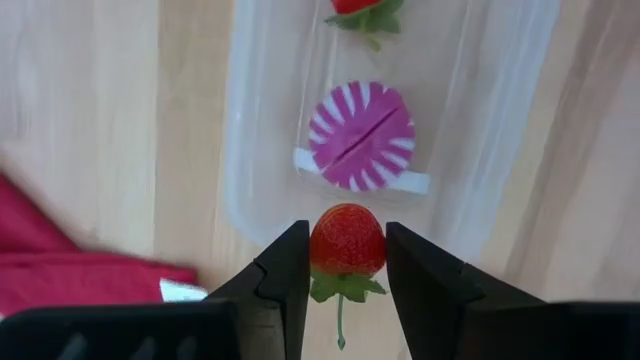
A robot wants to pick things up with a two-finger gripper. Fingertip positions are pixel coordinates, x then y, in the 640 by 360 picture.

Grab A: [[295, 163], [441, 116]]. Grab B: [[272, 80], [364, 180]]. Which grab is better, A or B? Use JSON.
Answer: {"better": "A", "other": "finger_hits_object"}

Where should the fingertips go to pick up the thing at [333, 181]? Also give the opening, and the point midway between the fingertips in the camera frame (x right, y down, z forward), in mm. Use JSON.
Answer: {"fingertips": [[314, 86], [413, 183]], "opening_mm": 75, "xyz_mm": [22, -26, 174]}

